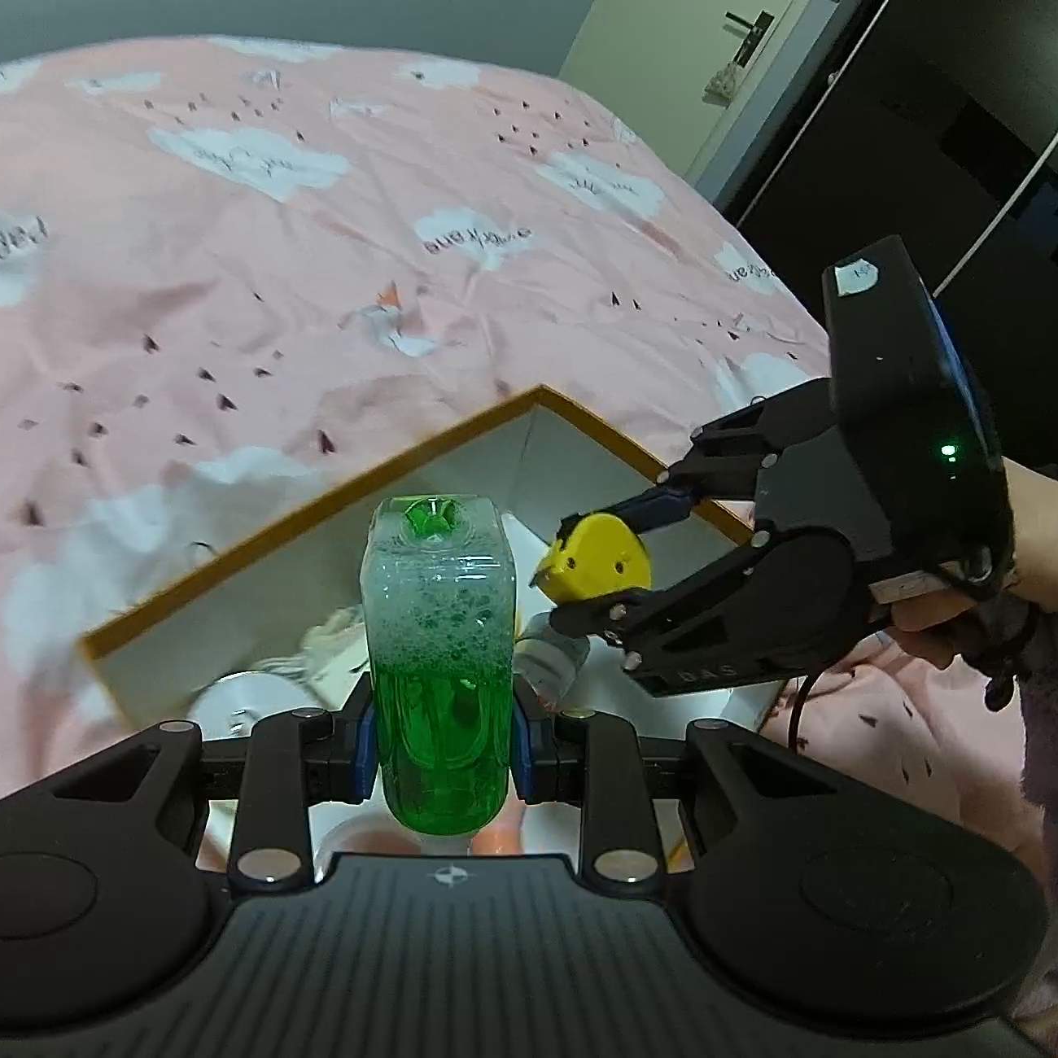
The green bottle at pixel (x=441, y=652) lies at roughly 11.3 cm from the camera.
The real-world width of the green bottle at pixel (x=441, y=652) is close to 2.7 cm.
